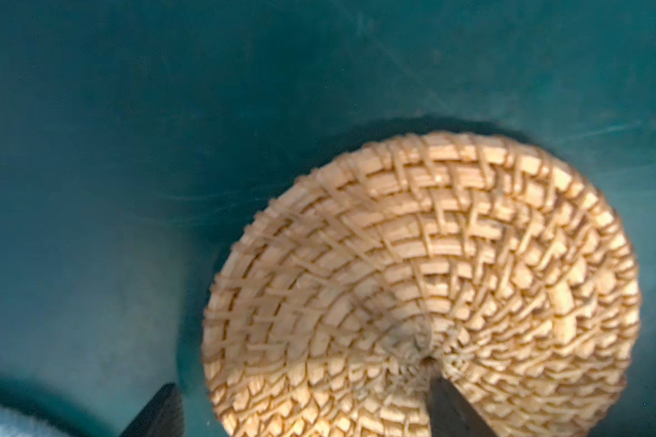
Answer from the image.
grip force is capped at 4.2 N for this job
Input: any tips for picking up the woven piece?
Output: grip it gently by the rim so the weave doesn't get bent or snagged.
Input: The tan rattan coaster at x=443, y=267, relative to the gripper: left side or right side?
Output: The lateral correction needed for the tan rattan coaster at x=443, y=267 is to the right.
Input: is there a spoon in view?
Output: no, there's no spoon in view.
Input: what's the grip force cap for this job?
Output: the grip force is capped at 4.2 N.
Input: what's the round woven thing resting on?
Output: a dark teal surface
